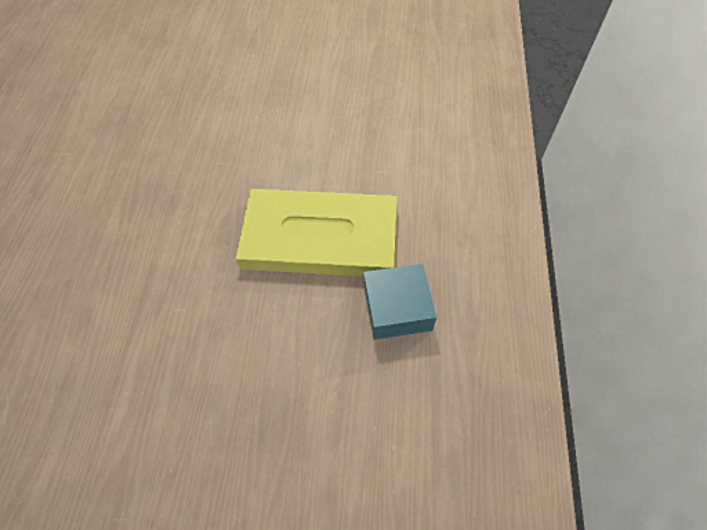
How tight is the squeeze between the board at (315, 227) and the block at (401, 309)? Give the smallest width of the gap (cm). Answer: 0.4 cm
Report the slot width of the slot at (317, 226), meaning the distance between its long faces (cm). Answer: 1.9 cm
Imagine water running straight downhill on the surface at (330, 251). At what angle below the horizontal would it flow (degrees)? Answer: 0°
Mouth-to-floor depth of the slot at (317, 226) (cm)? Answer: 0.3 cm
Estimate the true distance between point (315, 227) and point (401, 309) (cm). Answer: 11.2 cm
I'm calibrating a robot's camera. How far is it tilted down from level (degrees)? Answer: 61°
